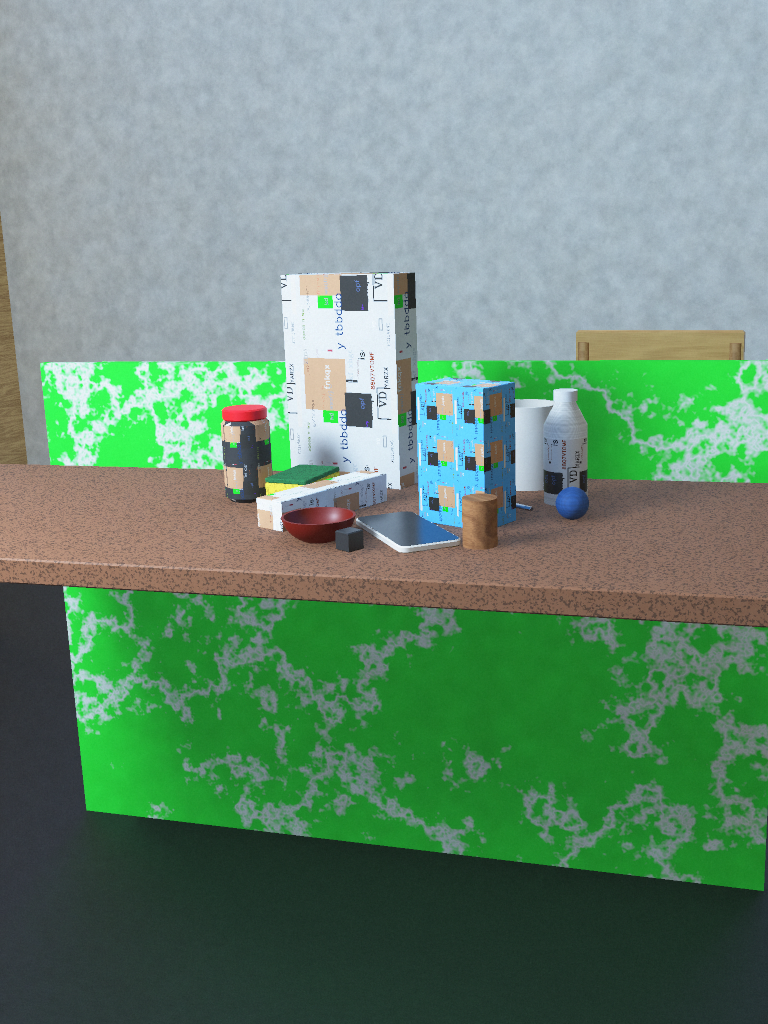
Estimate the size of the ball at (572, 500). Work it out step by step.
True span ≈ 3.8 cm
Endpoints: (572, 487), (572, 519)
Span in pixels = 519 - 487 = 32 px
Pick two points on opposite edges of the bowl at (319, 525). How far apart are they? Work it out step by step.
True span ≈ 7.6 cm
Endpoints: (284, 525), (351, 525)
Span in pixels = 351 - 284 = 67 px
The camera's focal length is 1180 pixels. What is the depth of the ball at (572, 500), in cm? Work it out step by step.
Distance from the camera = focal length * true span / span in pixels = 1180 * 3.8 / 32 = 140.1 cm
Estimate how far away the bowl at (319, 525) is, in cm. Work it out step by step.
Distance from the camera = focal length * true span / span in pixels = 1180 * 7.6 / 67 = 133.9 cm
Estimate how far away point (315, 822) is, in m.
2.24
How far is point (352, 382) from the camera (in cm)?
161.7
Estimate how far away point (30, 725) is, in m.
2.81
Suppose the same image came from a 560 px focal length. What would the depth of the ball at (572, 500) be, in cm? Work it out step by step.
Distance from the camera = focal length * true span / span in pixels = 560 * 3.8 / 32 = 66.5 cm
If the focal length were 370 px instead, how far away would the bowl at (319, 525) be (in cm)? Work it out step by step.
Distance from the camera = focal length * true span / span in pixels = 370 * 7.6 / 67 = 42.0 cm
